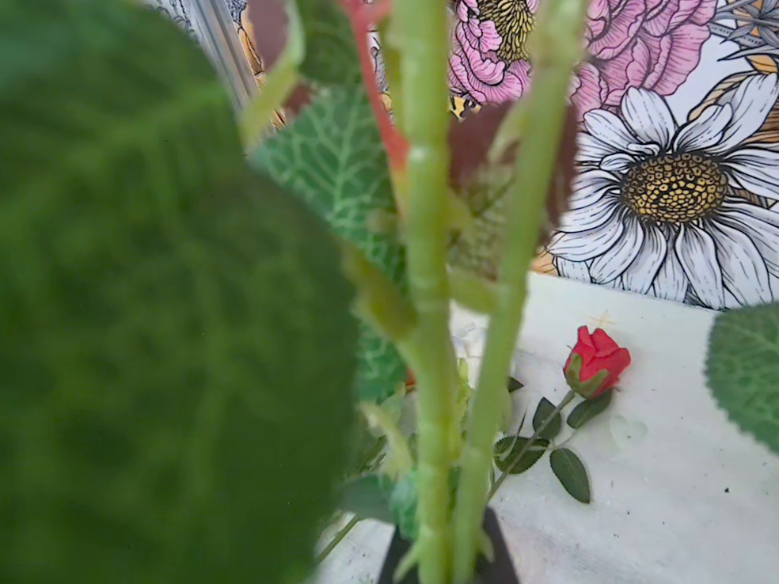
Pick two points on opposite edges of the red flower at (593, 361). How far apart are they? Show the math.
True span: about 5.8 cm
Edges: (575, 390), (610, 337)
Apparent span = sqrt((610 - 575)^2 + (390 - 337)^2) = 64 px
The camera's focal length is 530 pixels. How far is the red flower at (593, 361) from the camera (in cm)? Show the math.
Depth = focal length * true span / apparent span = 530 * 5.8 / 64 = 48.0 cm
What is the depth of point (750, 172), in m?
0.500
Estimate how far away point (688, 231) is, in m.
0.568
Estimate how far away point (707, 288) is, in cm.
59.0
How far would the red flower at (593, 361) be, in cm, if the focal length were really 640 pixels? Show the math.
Depth = focal length * true span / apparent span = 640 * 5.8 / 64 = 58.0 cm
